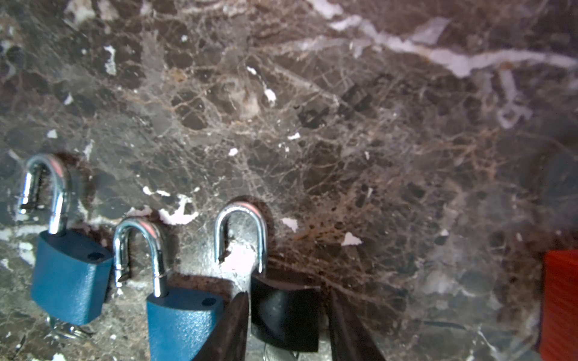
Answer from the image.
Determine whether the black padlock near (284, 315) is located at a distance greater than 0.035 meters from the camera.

yes

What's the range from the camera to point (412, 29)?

0.078 meters

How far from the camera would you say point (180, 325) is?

0.094 meters

